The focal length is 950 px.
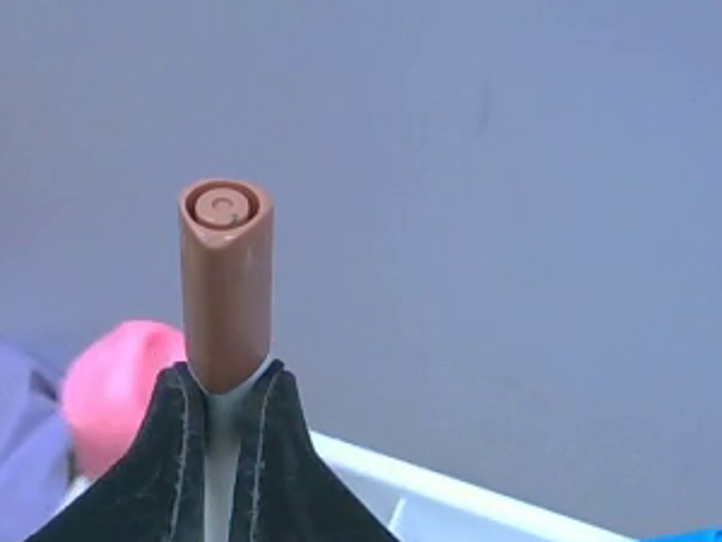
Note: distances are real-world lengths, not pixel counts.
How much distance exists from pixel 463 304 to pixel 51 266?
0.263m

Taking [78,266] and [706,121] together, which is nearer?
[706,121]

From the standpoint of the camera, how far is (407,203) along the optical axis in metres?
0.390

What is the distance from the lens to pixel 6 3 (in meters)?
0.416

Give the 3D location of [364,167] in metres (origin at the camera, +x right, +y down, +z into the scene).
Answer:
(0.001, -0.042, 0.387)

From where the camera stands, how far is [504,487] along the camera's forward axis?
485 mm

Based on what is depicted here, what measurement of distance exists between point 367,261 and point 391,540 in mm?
339

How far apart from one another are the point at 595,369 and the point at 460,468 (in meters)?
0.115

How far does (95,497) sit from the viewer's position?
0.093 m

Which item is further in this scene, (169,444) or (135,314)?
(135,314)

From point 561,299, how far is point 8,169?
0.993ft

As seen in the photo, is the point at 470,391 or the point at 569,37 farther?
the point at 470,391

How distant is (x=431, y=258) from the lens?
40.5 cm

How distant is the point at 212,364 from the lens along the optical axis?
13.0 cm

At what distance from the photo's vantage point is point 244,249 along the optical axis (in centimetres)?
11.5

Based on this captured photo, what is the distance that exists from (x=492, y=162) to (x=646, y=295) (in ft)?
0.253

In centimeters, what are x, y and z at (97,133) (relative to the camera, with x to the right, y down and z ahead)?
(-12.8, -6.6, 44.7)

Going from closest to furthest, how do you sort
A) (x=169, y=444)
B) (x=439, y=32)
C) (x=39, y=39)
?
(x=169, y=444), (x=439, y=32), (x=39, y=39)

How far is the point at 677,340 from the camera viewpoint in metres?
0.376

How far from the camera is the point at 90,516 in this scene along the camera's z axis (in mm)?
88

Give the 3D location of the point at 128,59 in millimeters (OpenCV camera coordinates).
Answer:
(-102, -92, 405)

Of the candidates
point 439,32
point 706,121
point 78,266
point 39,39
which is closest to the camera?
point 706,121

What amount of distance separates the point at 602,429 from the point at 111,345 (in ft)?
0.822
